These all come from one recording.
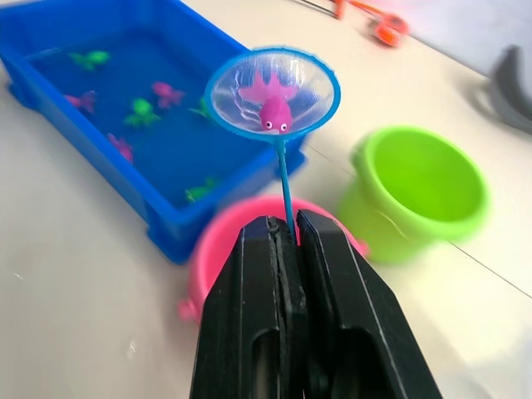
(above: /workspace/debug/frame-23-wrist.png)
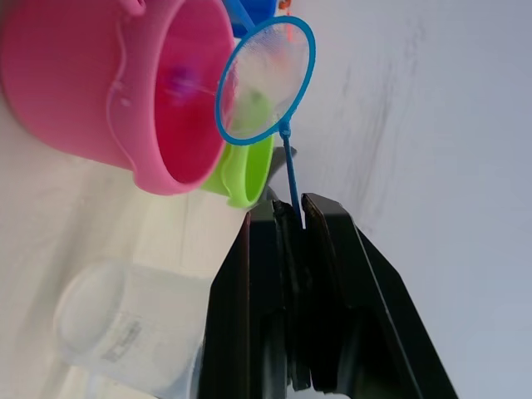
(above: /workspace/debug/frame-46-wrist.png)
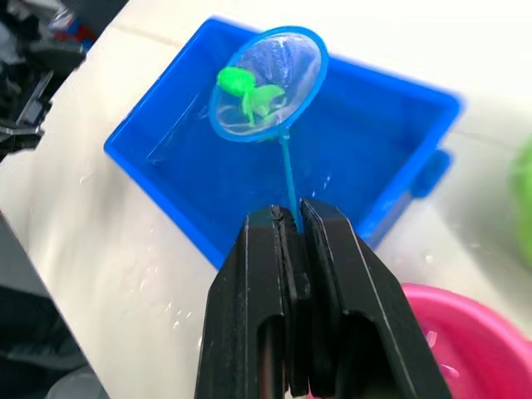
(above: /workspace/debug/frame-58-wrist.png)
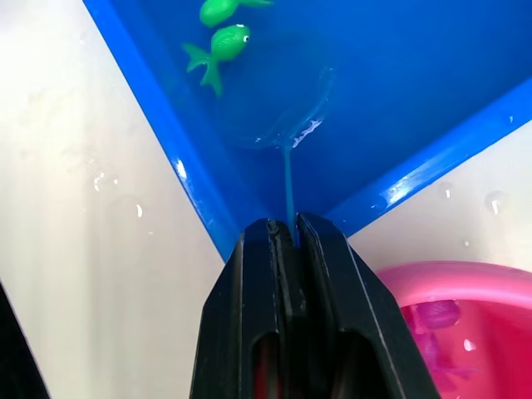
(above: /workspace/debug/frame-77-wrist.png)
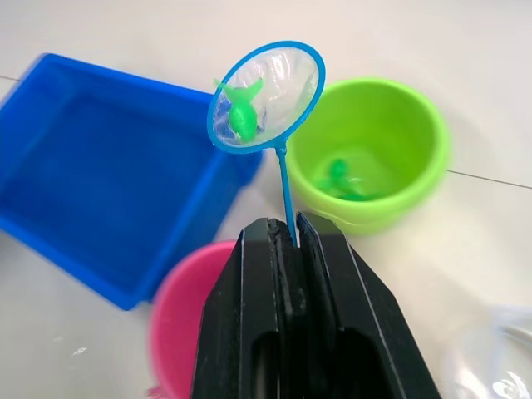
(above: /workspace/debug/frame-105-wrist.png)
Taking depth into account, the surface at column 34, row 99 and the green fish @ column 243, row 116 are 14 inches apart.
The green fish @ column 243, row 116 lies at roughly 7 inches from the camera.
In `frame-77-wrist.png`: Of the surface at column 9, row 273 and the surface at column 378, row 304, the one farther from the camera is the surface at column 9, row 273.
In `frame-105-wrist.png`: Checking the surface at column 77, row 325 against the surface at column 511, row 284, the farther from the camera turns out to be the surface at column 77, row 325.
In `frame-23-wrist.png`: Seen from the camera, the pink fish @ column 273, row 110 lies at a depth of 7 inches.
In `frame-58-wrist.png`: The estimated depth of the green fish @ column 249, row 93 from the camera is 7 inches.
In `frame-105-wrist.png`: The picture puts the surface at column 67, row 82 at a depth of 16 inches.
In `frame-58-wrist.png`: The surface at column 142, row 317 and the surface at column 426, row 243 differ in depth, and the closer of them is the surface at column 426, row 243.
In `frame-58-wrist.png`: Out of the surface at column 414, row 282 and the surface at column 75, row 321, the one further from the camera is the surface at column 75, row 321.
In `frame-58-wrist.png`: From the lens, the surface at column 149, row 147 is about 15 inches away.
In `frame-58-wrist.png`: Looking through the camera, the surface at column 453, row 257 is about 10 inches away.
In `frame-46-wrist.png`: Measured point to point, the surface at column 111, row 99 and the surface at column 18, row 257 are 5 inches apart.
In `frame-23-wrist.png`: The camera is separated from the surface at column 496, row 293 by 13 inches.
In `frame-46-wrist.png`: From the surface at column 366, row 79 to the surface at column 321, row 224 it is 28 inches.
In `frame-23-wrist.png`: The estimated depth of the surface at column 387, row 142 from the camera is 11 inches.
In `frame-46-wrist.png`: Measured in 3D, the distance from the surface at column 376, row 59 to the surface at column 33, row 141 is 27 inches.
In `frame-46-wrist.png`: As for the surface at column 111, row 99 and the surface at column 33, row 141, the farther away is the surface at column 33, row 141.
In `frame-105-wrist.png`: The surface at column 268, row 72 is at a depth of 7 inches.
